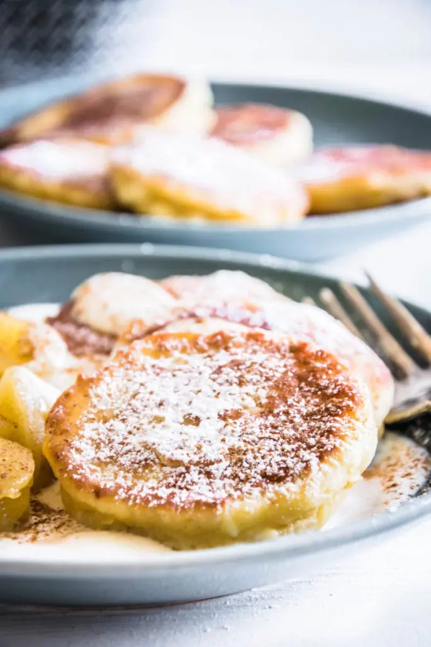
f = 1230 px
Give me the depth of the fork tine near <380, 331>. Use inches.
I'd say 15.0 inches.
